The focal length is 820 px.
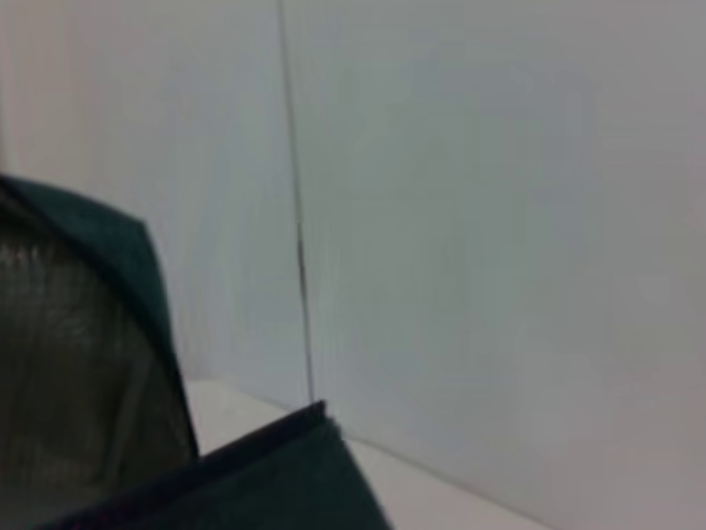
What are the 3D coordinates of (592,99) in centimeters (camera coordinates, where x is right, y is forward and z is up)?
(11.6, 40.2, 8.1)

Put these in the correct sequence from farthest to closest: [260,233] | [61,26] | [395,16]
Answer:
[61,26] → [260,233] → [395,16]

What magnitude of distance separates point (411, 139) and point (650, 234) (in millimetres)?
158

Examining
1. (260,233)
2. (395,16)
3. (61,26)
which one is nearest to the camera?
(395,16)

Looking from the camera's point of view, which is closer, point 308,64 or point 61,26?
point 308,64

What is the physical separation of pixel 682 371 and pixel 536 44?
0.579 feet

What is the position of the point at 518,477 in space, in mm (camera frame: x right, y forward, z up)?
(97, 489, -125)

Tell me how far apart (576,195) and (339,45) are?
0.191 m

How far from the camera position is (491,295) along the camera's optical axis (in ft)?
1.551

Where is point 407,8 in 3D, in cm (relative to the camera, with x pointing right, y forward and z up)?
(3.1, 47.5, 14.8)

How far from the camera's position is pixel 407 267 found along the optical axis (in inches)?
20.35

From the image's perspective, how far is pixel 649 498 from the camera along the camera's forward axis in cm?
42.6

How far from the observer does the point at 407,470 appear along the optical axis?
561 millimetres

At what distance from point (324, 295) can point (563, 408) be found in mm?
197

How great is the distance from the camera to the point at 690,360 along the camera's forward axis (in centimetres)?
39.3

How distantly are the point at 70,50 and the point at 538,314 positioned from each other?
1.873ft

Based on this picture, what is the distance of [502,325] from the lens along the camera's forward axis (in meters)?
0.472

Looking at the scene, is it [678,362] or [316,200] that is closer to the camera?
[678,362]

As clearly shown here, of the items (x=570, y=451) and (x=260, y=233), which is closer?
(x=570, y=451)

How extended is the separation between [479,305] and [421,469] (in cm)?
13.8

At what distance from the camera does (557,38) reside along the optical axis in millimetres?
410

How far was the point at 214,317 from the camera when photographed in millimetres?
700

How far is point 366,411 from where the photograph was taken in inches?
22.75
